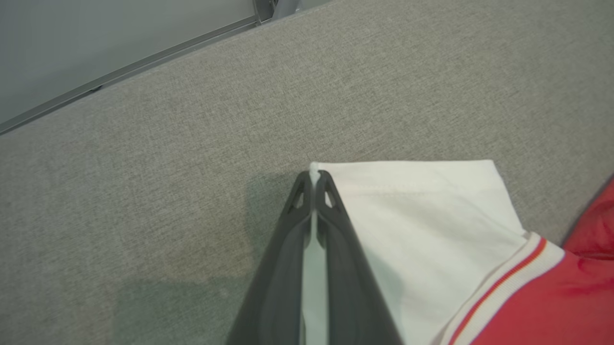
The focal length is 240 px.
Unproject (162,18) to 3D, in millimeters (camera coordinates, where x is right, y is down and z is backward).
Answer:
(-240, -244, -375)

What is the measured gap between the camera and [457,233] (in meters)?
0.133

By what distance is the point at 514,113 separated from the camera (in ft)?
0.537

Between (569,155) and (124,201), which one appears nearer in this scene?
(124,201)

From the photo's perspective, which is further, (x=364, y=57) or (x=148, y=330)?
(x=364, y=57)

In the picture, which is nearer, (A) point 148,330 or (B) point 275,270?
(B) point 275,270

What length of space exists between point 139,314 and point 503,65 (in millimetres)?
292

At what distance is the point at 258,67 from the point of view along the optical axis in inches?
6.39

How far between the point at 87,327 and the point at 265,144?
13.9 centimetres

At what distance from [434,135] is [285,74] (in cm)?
11.0

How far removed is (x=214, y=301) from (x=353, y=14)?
217mm

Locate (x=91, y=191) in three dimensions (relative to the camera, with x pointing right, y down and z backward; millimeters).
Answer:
(-127, 16, -132)

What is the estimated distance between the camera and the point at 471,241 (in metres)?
0.132

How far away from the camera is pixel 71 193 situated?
0.132 metres

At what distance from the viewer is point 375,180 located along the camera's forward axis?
0.137m

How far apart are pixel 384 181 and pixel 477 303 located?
0.083 metres

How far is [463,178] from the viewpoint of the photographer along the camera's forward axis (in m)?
0.146

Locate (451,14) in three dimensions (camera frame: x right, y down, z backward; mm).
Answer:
(119, -125, -187)

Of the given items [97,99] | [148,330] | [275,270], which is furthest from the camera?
[97,99]

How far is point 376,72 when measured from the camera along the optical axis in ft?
0.540

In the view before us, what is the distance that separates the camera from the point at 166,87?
0.156 metres

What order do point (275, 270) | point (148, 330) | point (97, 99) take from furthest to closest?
point (97, 99)
point (148, 330)
point (275, 270)

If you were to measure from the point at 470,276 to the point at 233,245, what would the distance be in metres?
0.134
